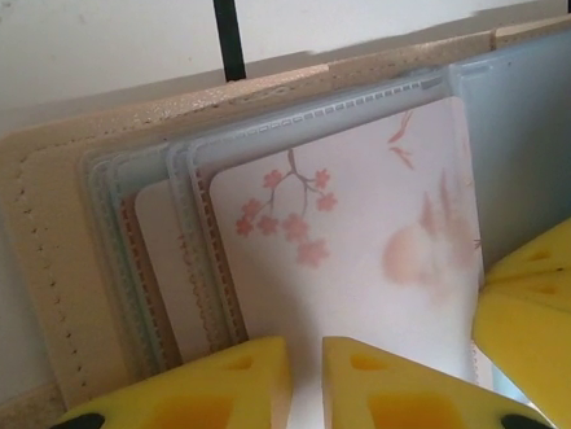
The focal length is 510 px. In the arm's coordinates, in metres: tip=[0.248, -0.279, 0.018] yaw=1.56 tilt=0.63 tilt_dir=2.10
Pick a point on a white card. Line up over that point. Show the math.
White card: at (350, 235)
Going straight down, the gripper lands at: (300, 358)
Gap right in the picture ≈ 0.010 m
Gap up in the picture ≈ 0.022 m
Picture right, in the arm's axes = (cos(yaw), sin(yaw)) = (cos(1.56), sin(1.56)) = (0.011, 1.000)
Picture up, in the arm's axes = (-sin(yaw), cos(yaw)) = (-1.000, 0.011)
Move = gap right * picture right + gap up * picture up = 0.010 * (0.011, 1.000) + 0.022 * (-1.000, 0.011) = (-0.022, 0.010) m
Goal = tip + move = (0.248, -0.279) + (-0.022, 0.010) = (0.226, -0.269) m
Distance to move = sqrt((-0.022)^2 + 0.010^2) = 0.024 m
Lined up before the move (within 0.02 m)? 0.024 >= 0.02, so no
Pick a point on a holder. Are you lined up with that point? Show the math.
Holder: at (38, 248)
Going straight down, the gripper lands at: (300, 358)
Gap right in the picture ≈ -0.041 m
Gap up in the picture ≈ 0.026 m
Picture right, in the arm's axes = (cos(yaw), sin(yaw)) = (cos(1.56), sin(1.56)) = (0.011, 1.000)
Picture up, in the arm's axes = (-sin(yaw), cos(yaw)) = (-1.000, 0.011)
Move = gap right * picture right + gap up * picture up = -0.041 * (0.011, 1.000) + 0.026 * (-1.000, 0.011) = (-0.026, -0.041) m
Goal = tip + move = (0.248, -0.279) + (-0.026, -0.041) = (0.222, -0.320) m
Distance to move = sqrt((-0.026)^2 + (-0.041)^2) = 0.049 m
Lined up (within 0.02 m)? 0.049 >= 0.02, so no
